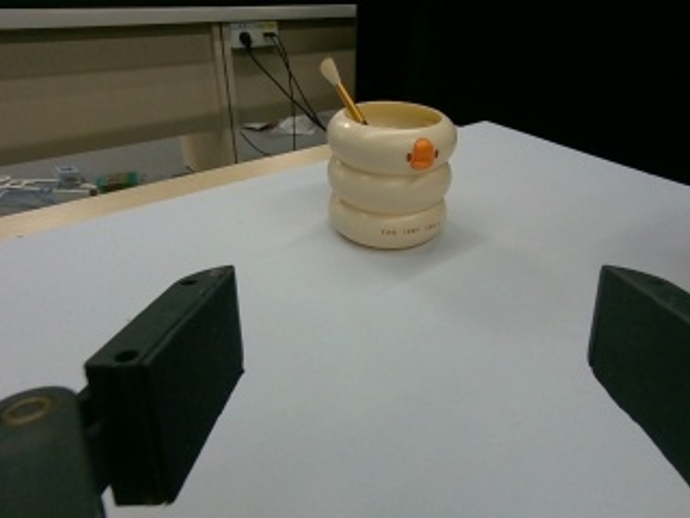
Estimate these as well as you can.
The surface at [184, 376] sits 7.3 cm from the camera.
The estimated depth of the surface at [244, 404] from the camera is 25.6 cm.
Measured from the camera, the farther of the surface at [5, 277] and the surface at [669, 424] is the surface at [5, 277].
